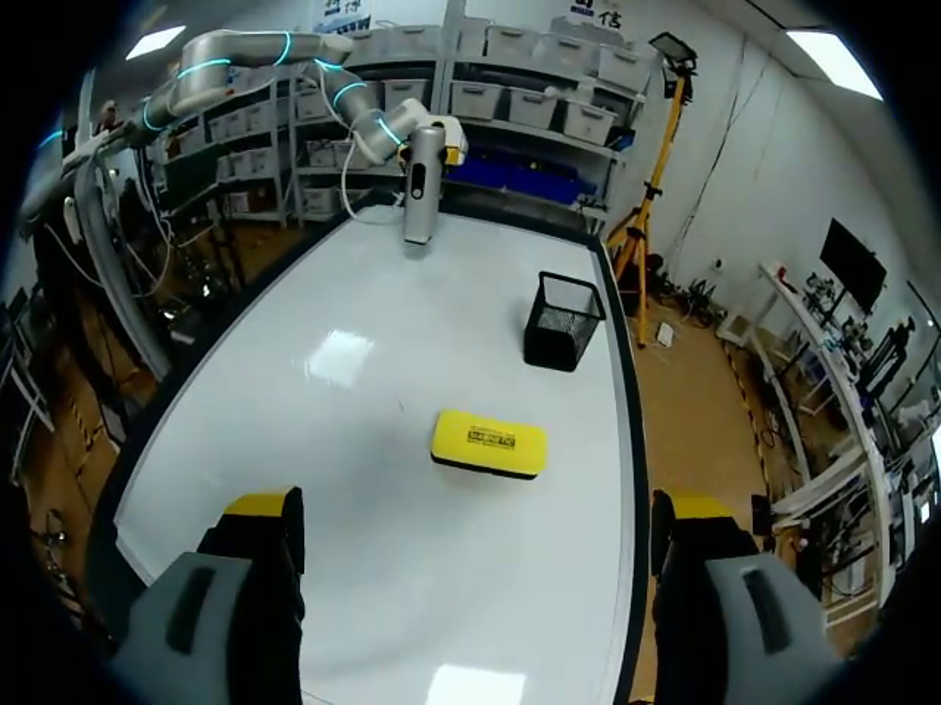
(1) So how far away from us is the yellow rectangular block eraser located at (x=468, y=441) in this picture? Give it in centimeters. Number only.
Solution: 28.6
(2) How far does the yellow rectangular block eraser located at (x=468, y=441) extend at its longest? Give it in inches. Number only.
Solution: 4.3
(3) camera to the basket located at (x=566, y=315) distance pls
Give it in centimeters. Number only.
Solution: 32.9
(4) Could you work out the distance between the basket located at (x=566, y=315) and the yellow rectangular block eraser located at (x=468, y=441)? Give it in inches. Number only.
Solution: 6.7
